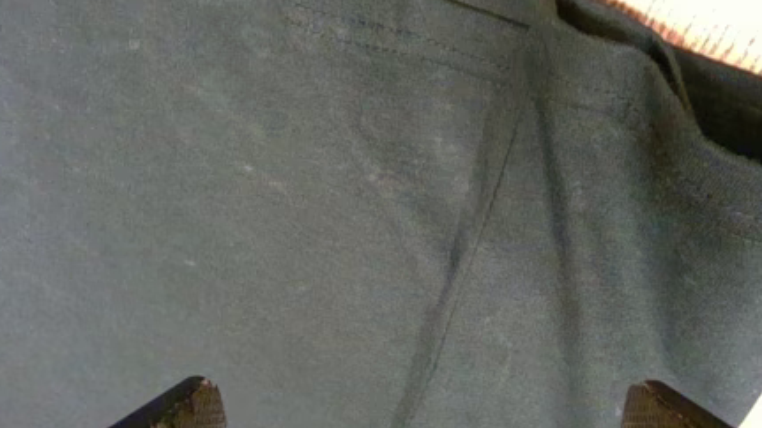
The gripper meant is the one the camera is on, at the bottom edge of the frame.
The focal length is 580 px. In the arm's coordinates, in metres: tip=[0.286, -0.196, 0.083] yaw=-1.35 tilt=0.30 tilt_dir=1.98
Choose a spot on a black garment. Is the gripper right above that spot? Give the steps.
Black garment: at (322, 174)
Spot straight below the gripper: (512, 182)
Offset right in the image ≈ -0.064 m
Offset up in the image ≈ -0.007 m
Image right, in the arm's axes = (cos(yaw), sin(yaw)) = (cos(-1.35), sin(-1.35)) = (0.219, -0.976)
Image up, in the arm's axes = (-sin(yaw), cos(yaw)) = (0.976, 0.219)
Move = offset right * image right + offset up * image up = -0.064 * (0.219, -0.976) + (-0.007) * (0.976, 0.219) = (-0.021, 0.061) m
Target = tip + move = (0.286, -0.196) + (-0.021, 0.061) = (0.265, -0.135) m
Length of the move = sqrt((-0.021)^2 + 0.061^2) = 0.065 m
Lined up (within 0.02 m)? 0.065 >= 0.02, so no
